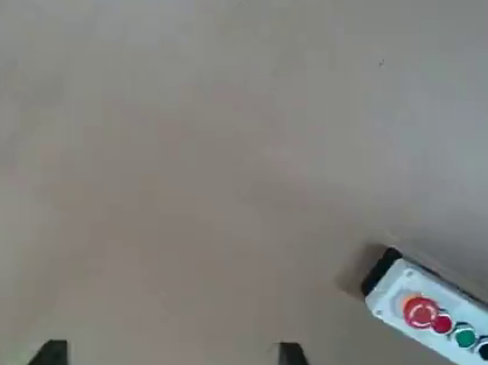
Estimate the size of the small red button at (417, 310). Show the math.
True span: about 3.7 cm
Endpoints: (404, 304), (434, 319)
Span in pixels = sqrt((434 - 404)^2 + (319 - 304)^2) = 34 px
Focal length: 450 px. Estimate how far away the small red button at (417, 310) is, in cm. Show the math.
Depth = focal length * true span / span in pixels = 450 * 3.7 / 34 = 49.0 cm
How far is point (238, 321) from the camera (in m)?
0.622
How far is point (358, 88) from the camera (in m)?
0.521
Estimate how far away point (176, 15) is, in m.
0.517
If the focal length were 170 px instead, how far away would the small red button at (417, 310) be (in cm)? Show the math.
Depth = focal length * true span / span in pixels = 170 * 3.7 / 34 = 18.5 cm
